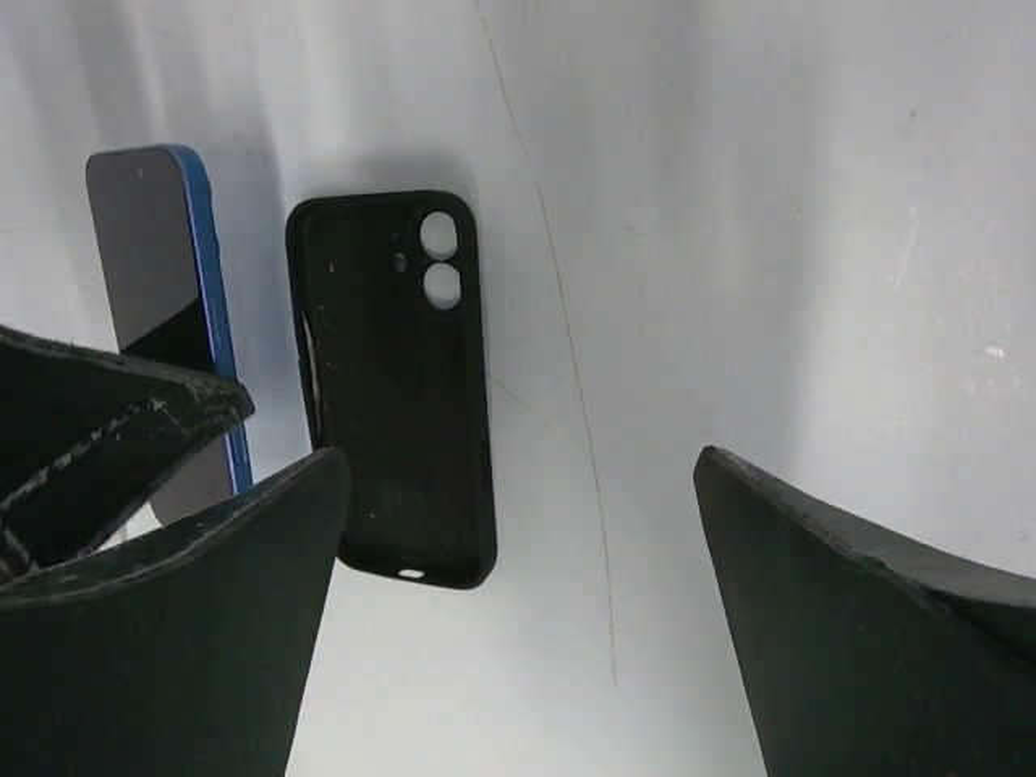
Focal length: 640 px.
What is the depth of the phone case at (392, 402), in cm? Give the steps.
Real span ≈ 15.4 cm
Endpoints: (379, 195), (403, 578)
Apparent span = sqrt((403 - 379)^2 + (578 - 195)^2) = 384 px
Depth = focal length * real span / apparent span = 640 * 15.4 / 384 = 25.7 cm
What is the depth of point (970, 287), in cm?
16.8
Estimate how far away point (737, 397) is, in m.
0.20
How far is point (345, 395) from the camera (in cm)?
25.5
